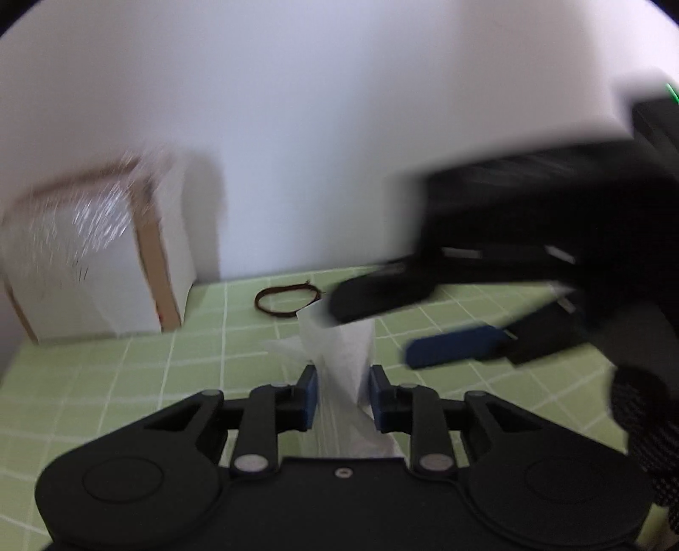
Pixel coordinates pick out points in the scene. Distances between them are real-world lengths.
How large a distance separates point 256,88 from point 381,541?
1.107 ft

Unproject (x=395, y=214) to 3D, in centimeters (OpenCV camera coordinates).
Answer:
(5.6, -8.7, 36.0)

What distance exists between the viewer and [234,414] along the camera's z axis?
86 mm

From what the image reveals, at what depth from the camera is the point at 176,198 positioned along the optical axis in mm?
257

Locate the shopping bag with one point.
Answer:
[340,360]

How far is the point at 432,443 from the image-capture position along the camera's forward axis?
0.215 ft

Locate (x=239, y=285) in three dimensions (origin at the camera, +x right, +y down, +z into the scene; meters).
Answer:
(-0.117, -0.003, 0.329)

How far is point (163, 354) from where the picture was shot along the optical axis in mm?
235

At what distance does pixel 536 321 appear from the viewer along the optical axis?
91mm

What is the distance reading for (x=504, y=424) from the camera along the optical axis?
76mm

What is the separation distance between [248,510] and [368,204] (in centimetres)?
33.5

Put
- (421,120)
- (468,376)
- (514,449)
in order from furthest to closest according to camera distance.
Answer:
1. (421,120)
2. (468,376)
3. (514,449)

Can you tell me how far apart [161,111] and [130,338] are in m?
0.227

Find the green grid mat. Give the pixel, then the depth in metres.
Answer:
[127, 382], 0.202 metres

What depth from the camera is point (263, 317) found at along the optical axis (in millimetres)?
285

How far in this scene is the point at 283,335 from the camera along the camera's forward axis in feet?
0.872

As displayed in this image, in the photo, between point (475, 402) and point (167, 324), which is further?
point (167, 324)

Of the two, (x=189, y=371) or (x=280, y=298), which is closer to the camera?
(x=189, y=371)

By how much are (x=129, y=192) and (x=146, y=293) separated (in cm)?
9.0
